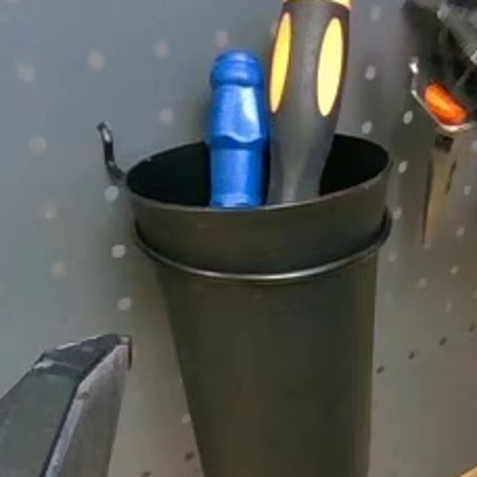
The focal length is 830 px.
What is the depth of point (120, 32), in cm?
27.3
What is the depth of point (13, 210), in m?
0.28
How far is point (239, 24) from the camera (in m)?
0.30
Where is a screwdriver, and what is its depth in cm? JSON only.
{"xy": [302, 95], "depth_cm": 27.2}
